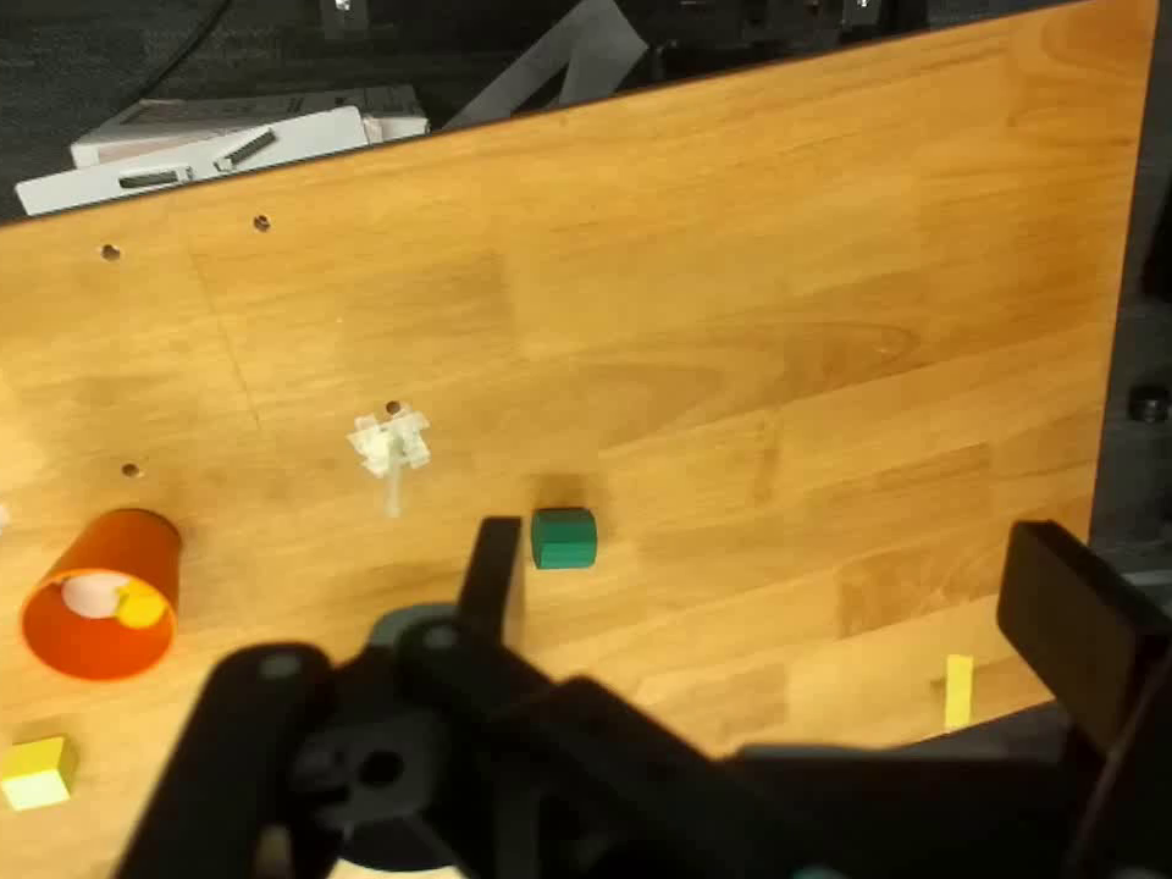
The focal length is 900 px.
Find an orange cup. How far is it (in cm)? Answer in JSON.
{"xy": [130, 541], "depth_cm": 51.3}
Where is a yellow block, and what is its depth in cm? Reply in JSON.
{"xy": [43, 761], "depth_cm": 59.7}
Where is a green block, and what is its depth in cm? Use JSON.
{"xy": [564, 535], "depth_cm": 57.6}
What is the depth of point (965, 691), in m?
0.788
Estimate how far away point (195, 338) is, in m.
0.513
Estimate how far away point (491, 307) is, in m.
0.542
